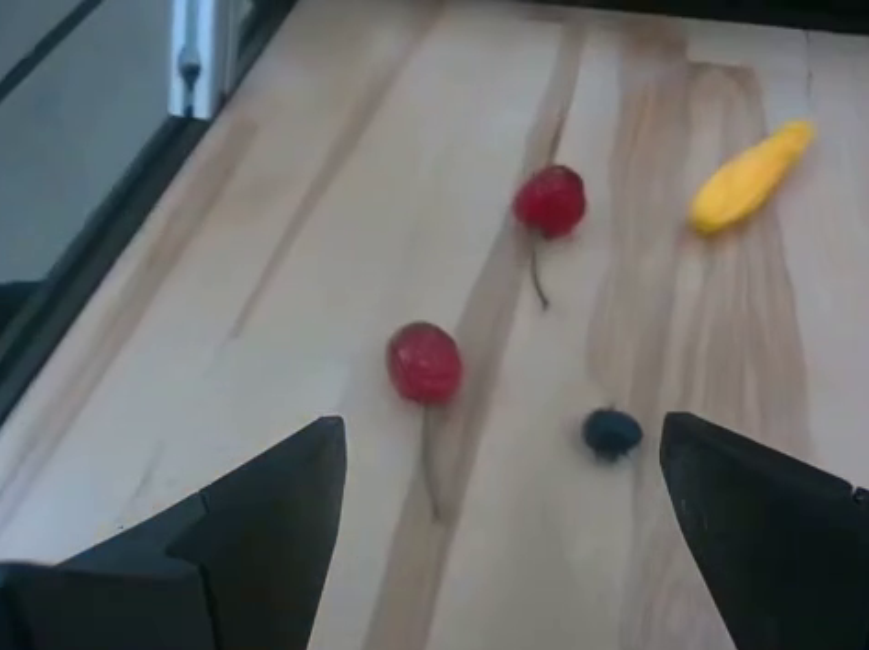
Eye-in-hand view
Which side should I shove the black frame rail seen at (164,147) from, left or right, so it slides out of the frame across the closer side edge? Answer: right
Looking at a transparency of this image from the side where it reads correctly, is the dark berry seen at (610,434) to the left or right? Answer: right
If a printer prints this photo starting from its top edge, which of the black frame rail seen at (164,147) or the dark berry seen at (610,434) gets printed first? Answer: the black frame rail
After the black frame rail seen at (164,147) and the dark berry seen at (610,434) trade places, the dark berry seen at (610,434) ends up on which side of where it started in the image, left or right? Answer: left
